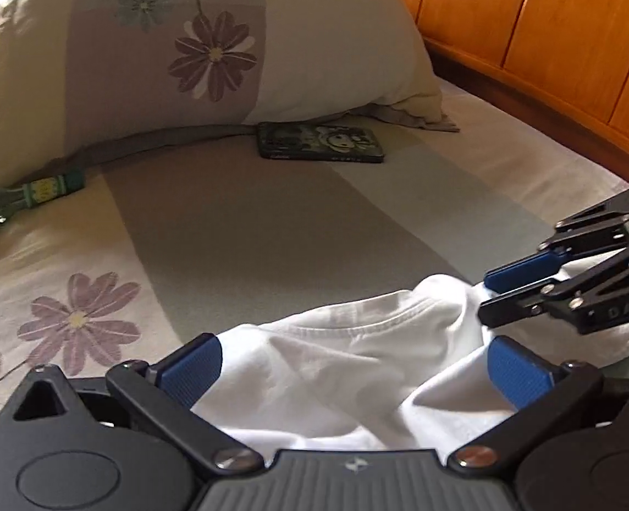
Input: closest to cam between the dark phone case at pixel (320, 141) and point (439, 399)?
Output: point (439, 399)
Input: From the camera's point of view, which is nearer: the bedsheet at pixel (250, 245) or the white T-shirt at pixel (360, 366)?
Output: the white T-shirt
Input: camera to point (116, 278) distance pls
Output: about 11.9 inches
